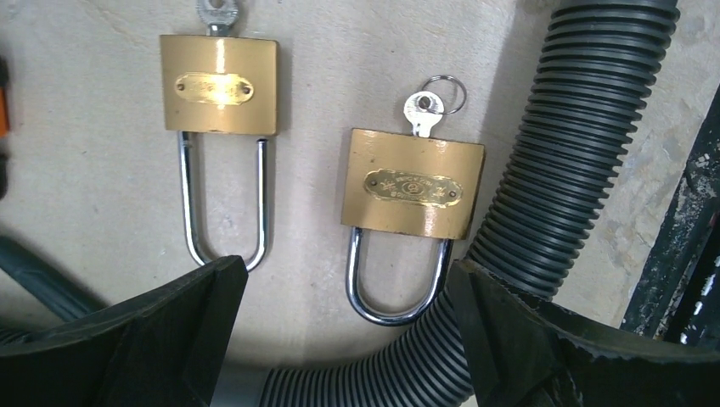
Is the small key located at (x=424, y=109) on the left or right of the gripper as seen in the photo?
right
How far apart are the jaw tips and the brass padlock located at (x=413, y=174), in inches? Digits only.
2.4
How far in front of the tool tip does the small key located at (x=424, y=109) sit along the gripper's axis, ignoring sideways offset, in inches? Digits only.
3.1
